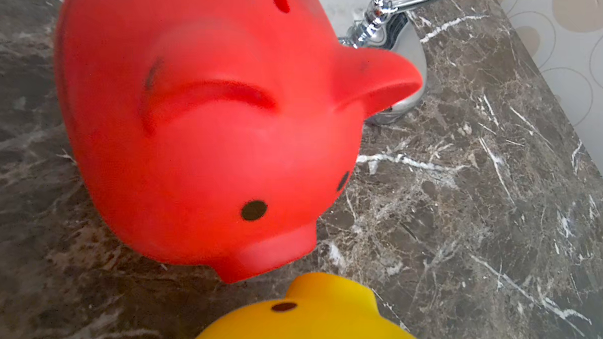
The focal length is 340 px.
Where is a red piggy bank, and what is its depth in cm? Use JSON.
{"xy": [217, 98], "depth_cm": 7.9}
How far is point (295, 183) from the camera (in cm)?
9.6
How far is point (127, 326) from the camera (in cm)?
13.4
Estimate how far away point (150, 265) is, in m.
0.147
